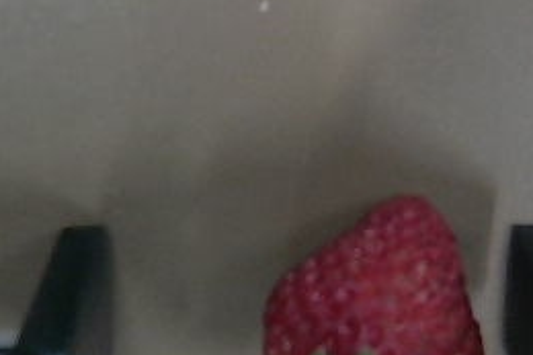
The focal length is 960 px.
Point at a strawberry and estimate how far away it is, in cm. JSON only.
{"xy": [372, 327], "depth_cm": 13.8}
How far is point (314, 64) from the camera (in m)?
0.149
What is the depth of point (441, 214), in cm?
15.8
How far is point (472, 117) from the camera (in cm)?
15.5
